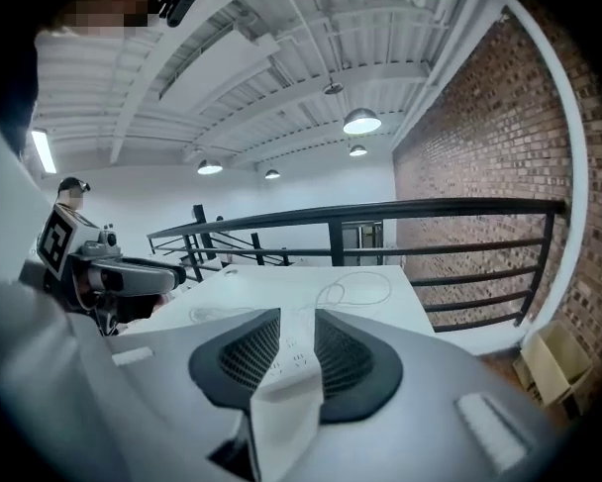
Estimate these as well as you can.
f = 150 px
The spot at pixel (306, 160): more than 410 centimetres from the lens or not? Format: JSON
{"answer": true}
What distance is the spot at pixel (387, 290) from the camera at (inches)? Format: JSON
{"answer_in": 15.2}
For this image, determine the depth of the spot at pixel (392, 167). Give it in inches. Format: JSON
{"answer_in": 184.1}
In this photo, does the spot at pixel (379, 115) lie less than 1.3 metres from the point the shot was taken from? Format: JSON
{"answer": false}
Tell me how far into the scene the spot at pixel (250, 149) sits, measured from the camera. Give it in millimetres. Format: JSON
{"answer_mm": 4350}
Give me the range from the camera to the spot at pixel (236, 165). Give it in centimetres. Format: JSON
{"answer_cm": 482.8}
